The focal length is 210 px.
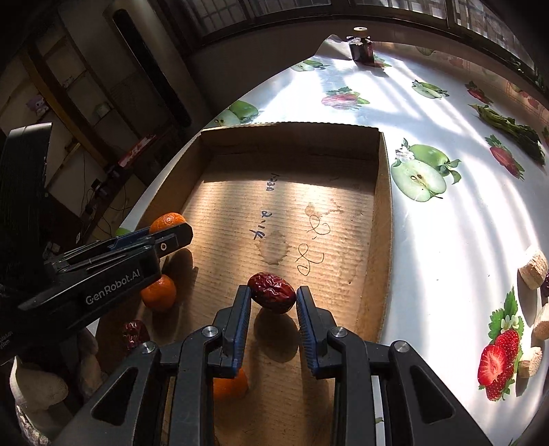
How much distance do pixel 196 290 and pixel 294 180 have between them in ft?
0.424

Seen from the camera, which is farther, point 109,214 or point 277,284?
point 109,214

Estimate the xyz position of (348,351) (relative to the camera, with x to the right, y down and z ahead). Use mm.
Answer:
(29, 42, 66)

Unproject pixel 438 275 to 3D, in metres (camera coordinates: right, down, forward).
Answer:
(0.123, 0.028, 0.117)

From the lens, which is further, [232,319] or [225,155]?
[225,155]

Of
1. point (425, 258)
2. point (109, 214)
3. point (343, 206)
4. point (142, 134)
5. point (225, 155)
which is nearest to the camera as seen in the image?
point (425, 258)

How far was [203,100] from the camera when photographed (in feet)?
4.969

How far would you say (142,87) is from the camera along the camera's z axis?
1.130 meters

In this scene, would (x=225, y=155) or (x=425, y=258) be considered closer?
(x=425, y=258)

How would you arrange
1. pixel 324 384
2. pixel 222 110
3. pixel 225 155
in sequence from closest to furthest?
pixel 324 384 → pixel 225 155 → pixel 222 110

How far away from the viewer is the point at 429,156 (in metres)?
0.166

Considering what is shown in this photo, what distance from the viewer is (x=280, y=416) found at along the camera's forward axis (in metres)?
0.101

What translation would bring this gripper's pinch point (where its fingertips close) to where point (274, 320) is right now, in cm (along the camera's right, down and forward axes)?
(0.1, 2.1, 0.6)

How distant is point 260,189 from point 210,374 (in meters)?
0.163

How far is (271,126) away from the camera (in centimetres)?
18.9

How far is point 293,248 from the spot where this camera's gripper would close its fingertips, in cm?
4.2

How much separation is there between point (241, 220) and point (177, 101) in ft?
5.605

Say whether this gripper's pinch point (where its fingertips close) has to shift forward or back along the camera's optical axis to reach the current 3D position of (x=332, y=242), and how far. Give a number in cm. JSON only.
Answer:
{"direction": "forward", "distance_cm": 2.3}

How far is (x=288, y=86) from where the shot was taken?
311 mm

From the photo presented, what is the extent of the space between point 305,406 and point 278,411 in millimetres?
19

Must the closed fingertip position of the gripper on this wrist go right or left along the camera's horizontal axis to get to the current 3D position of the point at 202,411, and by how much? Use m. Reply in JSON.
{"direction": "left", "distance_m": 0.020}

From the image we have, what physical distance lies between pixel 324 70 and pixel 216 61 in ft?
4.687

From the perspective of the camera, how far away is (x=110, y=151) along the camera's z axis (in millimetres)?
1263

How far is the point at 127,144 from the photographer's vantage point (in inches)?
52.95

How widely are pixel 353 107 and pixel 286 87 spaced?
5.60 inches

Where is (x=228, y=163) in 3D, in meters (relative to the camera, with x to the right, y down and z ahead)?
(-0.049, -0.085, 0.229)

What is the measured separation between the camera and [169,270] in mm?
181
